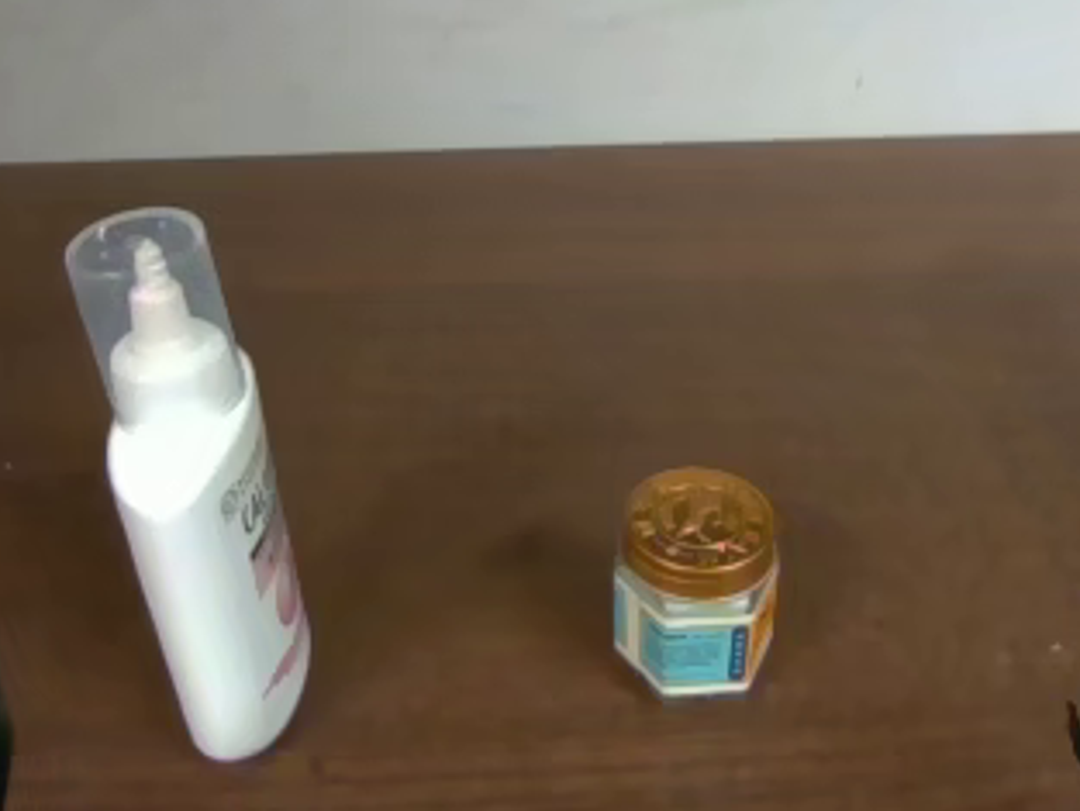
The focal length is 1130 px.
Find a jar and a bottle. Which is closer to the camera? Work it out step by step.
Jar: at (695, 567), depth ~ 27.8 cm
Bottle: at (188, 443), depth ~ 24.0 cm
Comparison: 24.0 < 27.8
Answer: bottle
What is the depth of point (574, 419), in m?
0.411
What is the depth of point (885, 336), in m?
0.450
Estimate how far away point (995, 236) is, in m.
0.519
